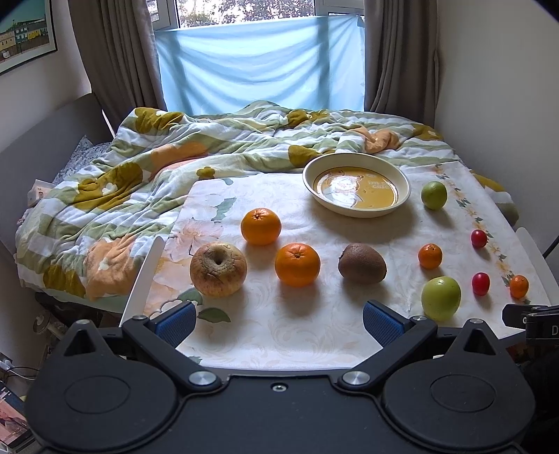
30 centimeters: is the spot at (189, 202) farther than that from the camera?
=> yes
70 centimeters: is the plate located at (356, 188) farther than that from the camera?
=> no
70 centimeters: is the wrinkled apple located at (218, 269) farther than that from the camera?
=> no
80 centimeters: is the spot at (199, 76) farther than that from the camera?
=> yes
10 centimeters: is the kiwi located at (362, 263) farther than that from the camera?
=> yes
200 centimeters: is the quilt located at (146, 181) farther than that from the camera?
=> no
